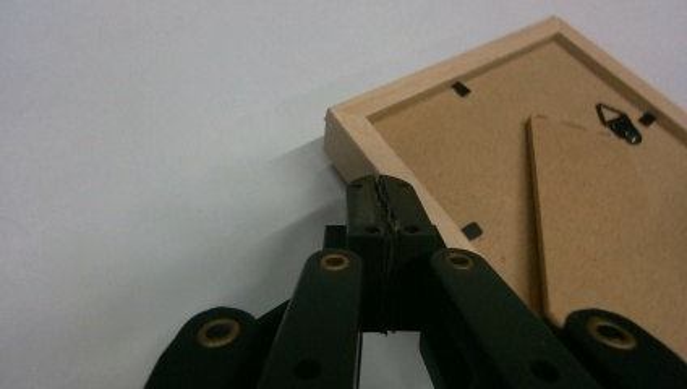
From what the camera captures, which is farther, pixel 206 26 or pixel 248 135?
pixel 206 26

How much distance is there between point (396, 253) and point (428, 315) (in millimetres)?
13

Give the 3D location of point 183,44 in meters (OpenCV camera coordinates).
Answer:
(-0.075, -0.071, 0.165)

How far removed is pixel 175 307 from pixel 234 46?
12.1cm

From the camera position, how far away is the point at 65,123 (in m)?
0.138

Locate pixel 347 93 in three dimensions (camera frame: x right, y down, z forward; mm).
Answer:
(2, -46, 160)

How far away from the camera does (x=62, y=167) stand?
0.421 ft

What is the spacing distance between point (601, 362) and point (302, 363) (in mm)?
42

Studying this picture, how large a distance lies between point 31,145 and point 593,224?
0.191 meters

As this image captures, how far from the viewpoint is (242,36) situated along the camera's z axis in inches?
6.77

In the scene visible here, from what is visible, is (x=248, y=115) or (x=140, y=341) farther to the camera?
(x=248, y=115)

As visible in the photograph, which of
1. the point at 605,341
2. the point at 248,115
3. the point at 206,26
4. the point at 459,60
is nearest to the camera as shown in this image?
the point at 605,341

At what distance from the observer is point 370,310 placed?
73mm

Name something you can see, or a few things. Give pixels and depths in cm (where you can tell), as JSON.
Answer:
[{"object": "small metal hanger", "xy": [619, 125]}, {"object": "fold-out stand", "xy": [616, 235], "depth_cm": 9.3}, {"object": "turn clips", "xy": [460, 88], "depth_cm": 12.1}, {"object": "wooden rail", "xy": [381, 158], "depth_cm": 9.8}]

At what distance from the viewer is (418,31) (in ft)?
0.615

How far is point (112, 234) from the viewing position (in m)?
0.118

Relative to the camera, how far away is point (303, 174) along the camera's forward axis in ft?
0.450

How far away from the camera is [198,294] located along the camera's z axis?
112 mm
